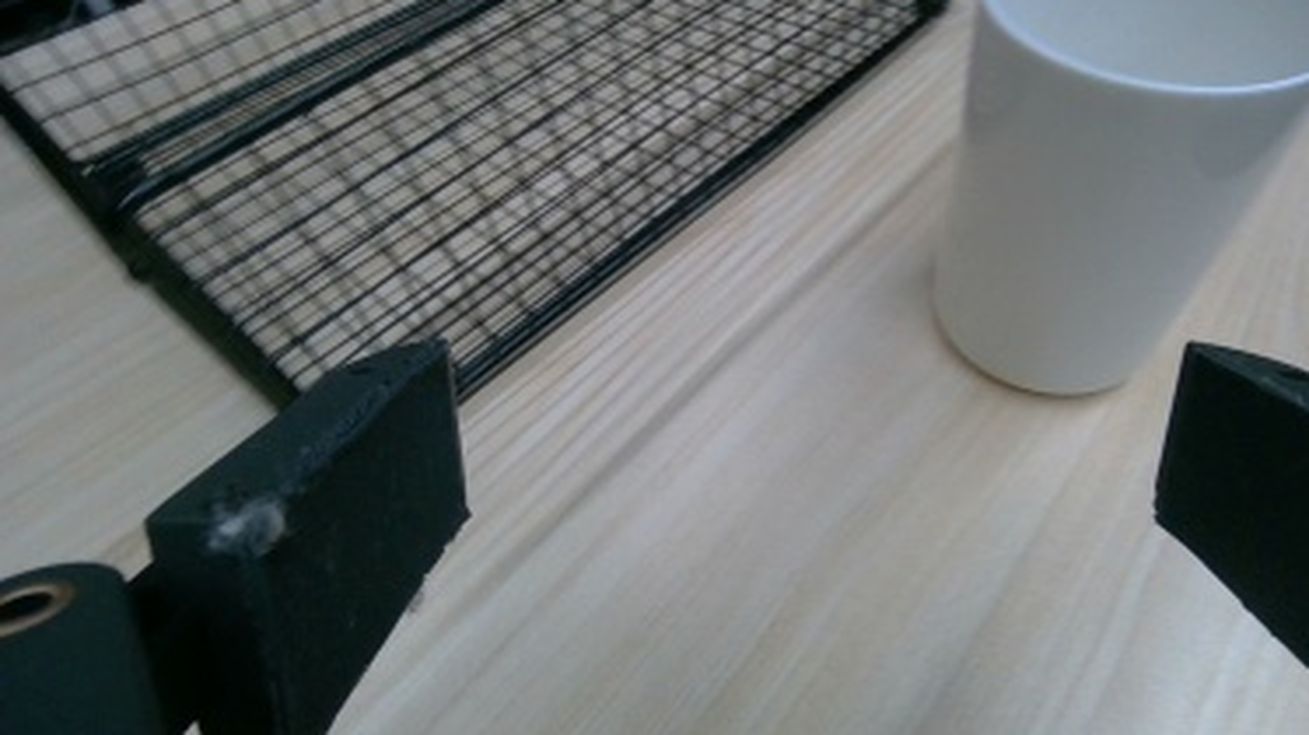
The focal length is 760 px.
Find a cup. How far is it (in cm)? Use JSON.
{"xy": [1135, 145], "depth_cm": 14.1}
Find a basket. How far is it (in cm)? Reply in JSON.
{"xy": [474, 110], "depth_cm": 30.5}
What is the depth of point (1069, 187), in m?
0.154
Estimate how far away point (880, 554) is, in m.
0.181
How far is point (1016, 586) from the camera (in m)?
0.175
